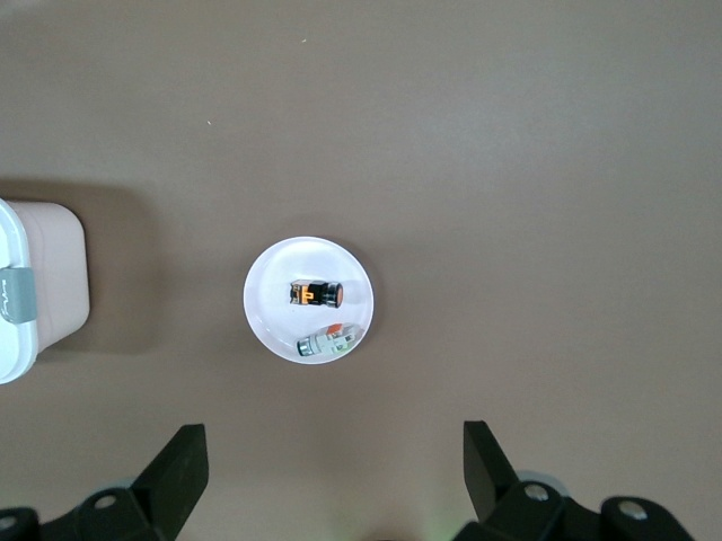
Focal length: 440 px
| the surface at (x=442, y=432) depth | 65 centimeters. |
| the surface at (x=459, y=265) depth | 60 centimeters. |
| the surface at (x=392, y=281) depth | 61 centimeters. |
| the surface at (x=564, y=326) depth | 60 centimeters. |
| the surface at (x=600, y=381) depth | 61 centimeters. |
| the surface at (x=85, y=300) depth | 64 centimeters. |
